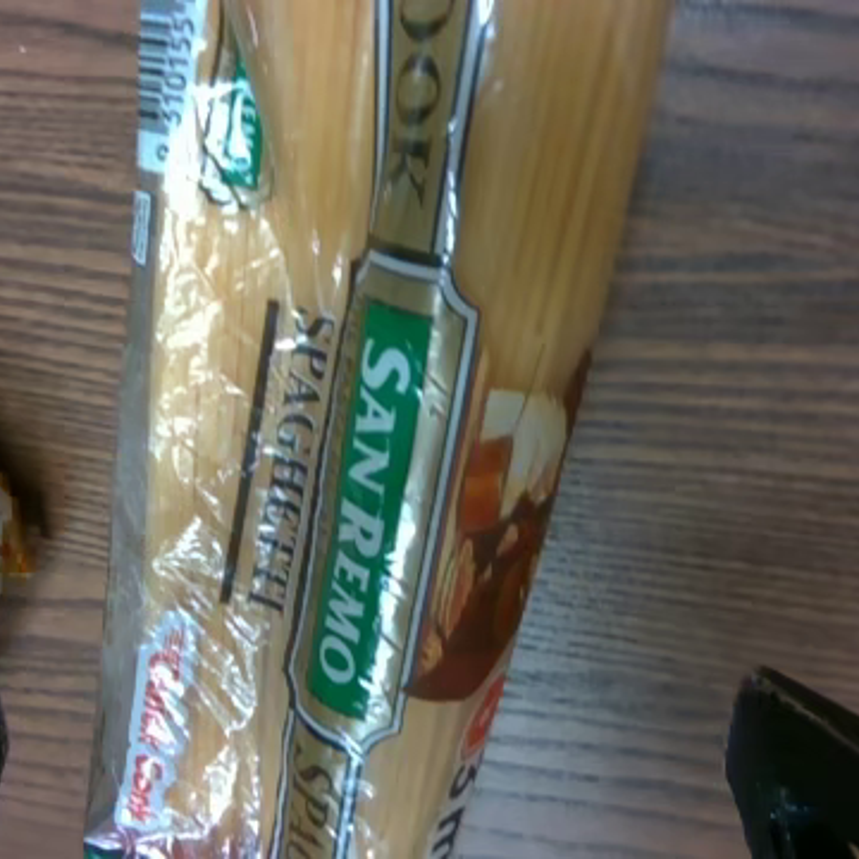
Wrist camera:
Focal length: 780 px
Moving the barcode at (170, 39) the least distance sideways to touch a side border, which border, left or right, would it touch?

left

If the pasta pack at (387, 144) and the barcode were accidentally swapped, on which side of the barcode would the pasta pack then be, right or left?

left

